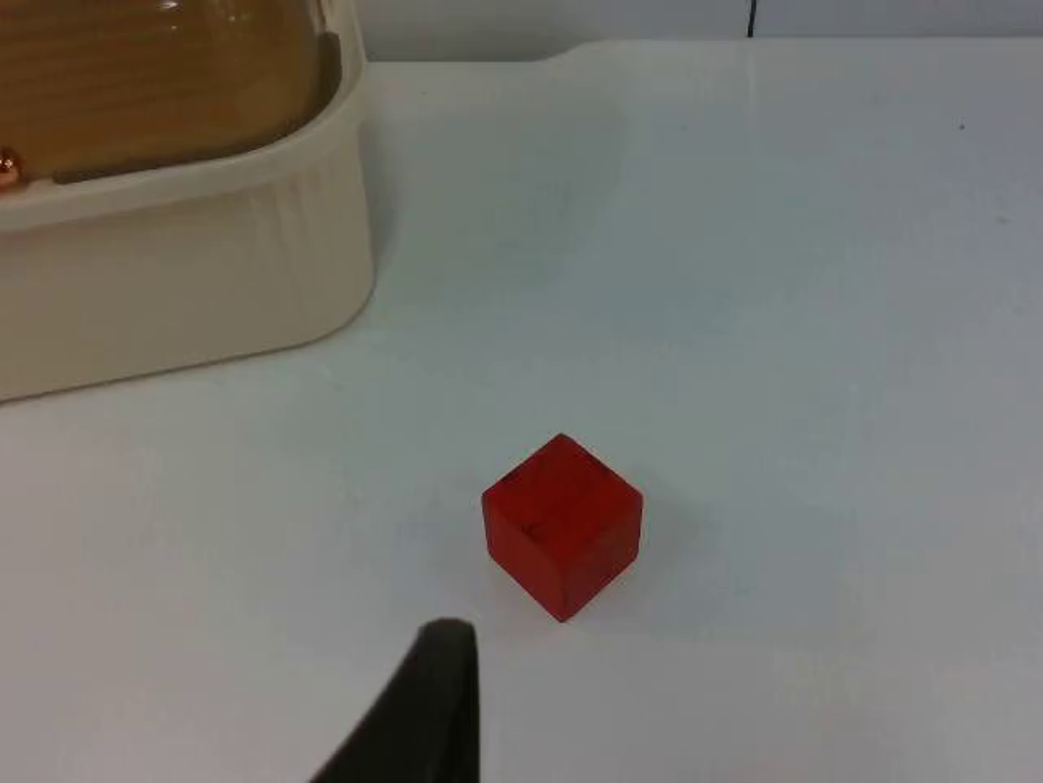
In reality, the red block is 66 mm wide.
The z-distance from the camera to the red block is 399 mm.
